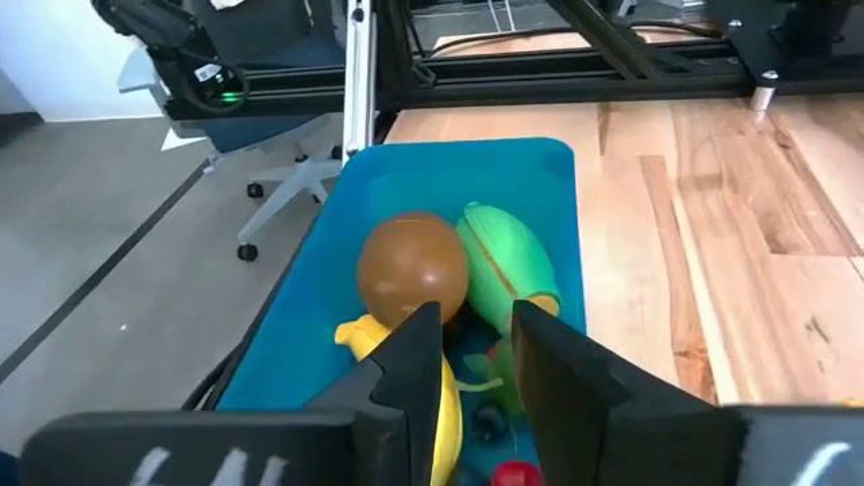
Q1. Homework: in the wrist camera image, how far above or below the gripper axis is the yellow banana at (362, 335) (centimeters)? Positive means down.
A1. 5.9

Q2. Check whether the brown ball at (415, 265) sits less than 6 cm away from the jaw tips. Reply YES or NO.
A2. NO

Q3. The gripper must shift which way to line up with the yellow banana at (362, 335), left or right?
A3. left

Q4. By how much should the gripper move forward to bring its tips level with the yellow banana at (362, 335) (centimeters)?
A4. 8.5

